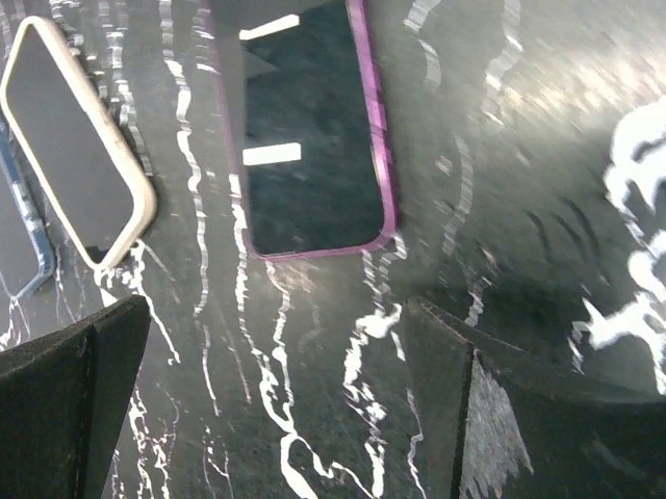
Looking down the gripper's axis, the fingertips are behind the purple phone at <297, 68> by nine centimetres.
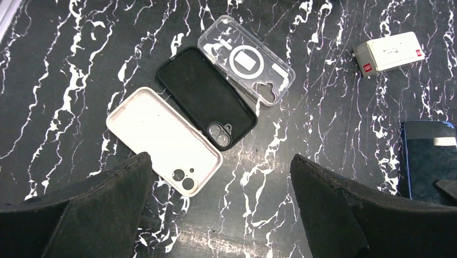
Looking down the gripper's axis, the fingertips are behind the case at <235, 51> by twenty-four centimetres.
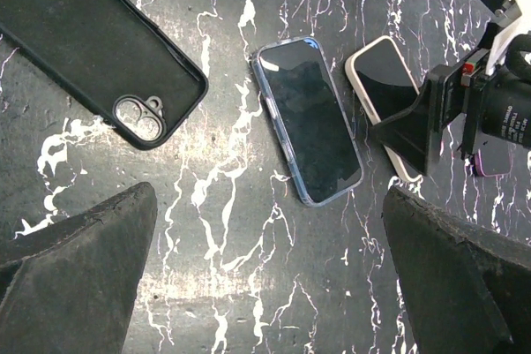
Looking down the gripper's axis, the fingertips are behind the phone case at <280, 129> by fourteen centimetres.
